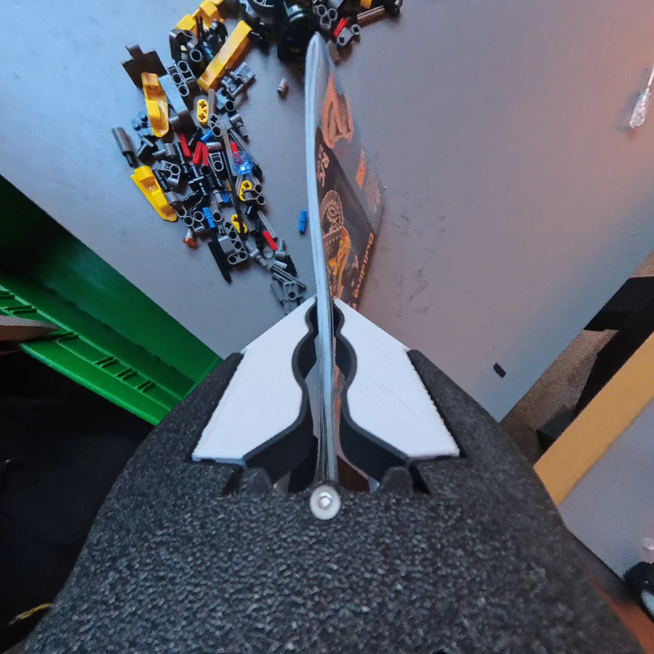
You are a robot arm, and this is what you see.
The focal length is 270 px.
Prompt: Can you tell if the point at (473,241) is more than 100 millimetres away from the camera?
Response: yes

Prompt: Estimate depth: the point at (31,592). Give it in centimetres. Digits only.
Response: 28.4

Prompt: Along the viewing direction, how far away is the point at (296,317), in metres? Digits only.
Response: 0.115

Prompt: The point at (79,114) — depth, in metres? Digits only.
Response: 0.190

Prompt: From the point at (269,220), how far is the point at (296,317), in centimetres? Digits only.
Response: 13.6

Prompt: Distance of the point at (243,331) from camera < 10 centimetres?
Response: no

